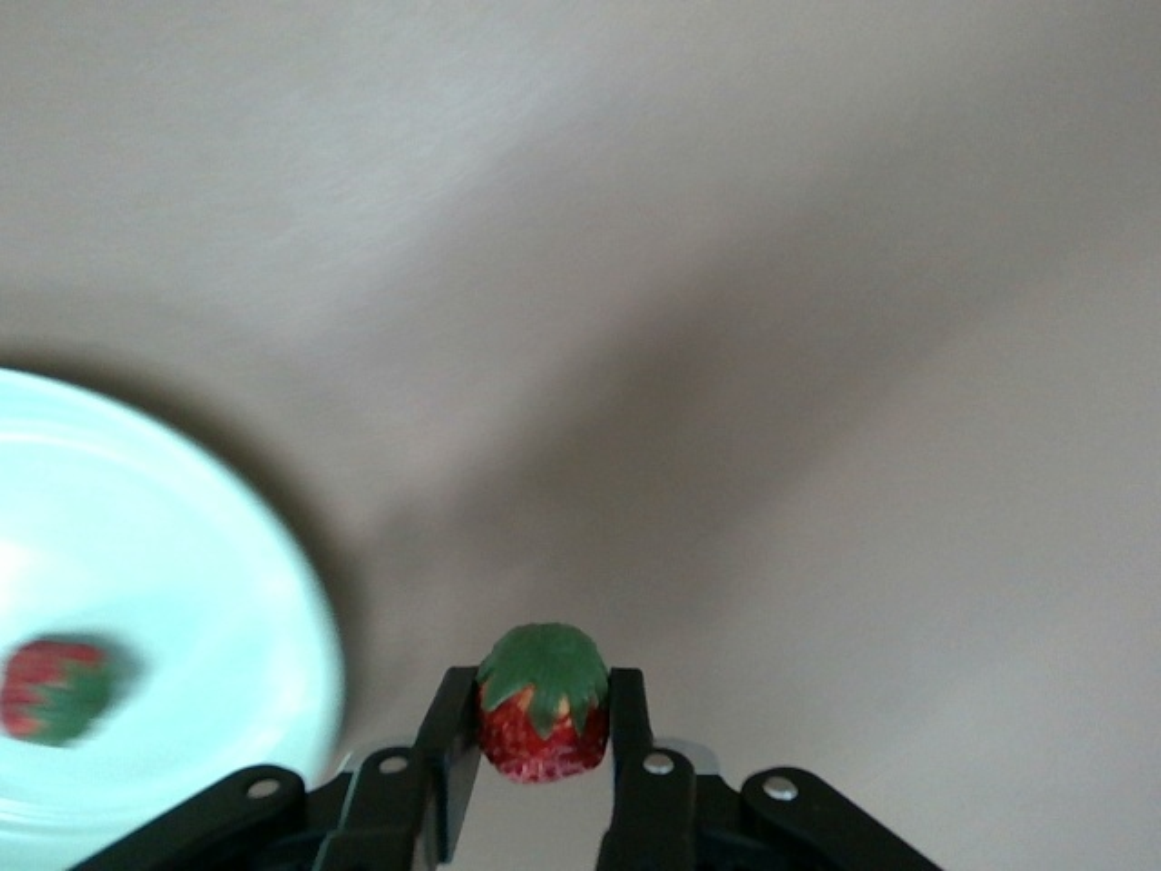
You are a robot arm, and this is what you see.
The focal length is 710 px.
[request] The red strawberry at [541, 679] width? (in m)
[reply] 0.026
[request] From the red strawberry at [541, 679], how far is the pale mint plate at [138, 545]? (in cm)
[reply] 16.2
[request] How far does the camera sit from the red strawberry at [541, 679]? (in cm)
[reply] 14.1
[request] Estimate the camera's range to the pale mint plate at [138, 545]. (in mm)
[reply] 227
